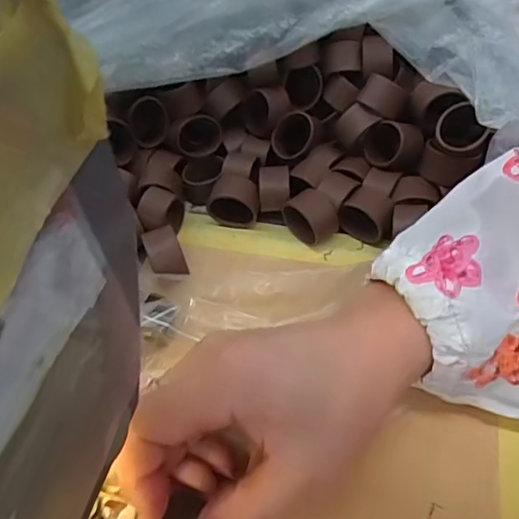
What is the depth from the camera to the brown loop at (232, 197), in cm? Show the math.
Edge pixels: (232, 173), (232, 227)
Physical size parallel to the image plane: about 3.2 cm
Apparent size = 227 - 173 = 54 px
Focal length: about 530 px
Distance = focal length * physical size / apparent size = 530 * 3.2 / 54 = 31.4 cm
